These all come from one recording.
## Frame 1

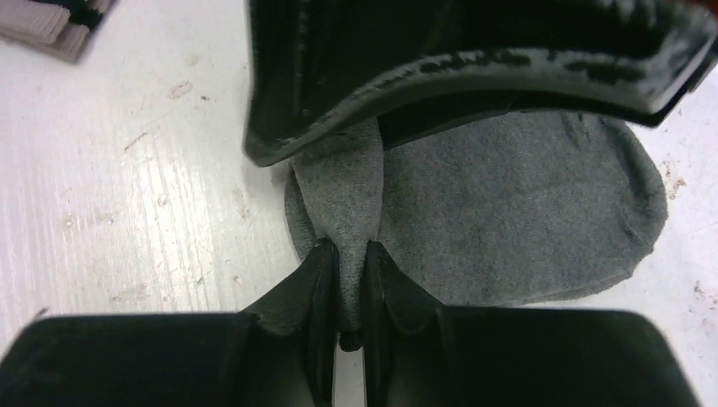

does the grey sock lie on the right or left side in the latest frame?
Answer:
right
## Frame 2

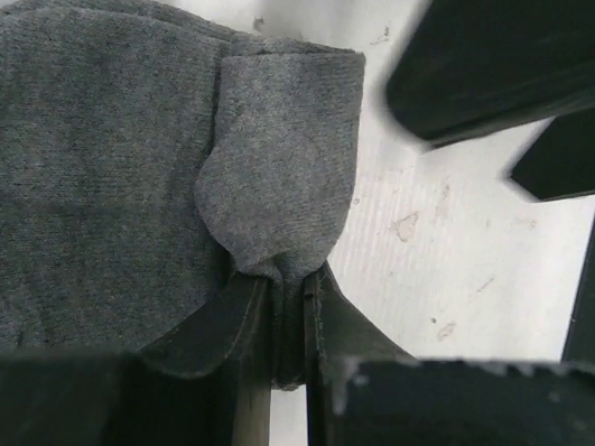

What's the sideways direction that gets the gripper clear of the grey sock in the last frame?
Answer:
right
